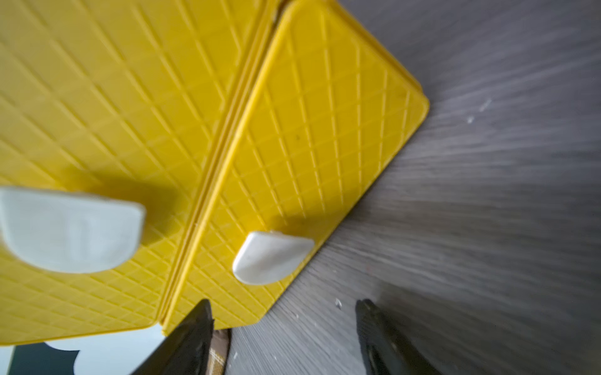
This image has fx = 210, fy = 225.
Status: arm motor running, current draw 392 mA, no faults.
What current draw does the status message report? 392 mA
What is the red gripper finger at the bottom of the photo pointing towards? The gripper fingers at the bottom are black, not red.
What is the distance between the camera and the bottom drawer at (324, 129), in inches? Round it. Number only. 3
Kindly provide the distance between the bottom drawer at (324, 129) and pixel (516, 335). (in inches) Round it. Number only. 3
What distance separates pixel (305, 149) from the camera, in inches? Round it. Number only. 3
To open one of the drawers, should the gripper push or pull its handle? Pull
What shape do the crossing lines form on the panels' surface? Diamonds
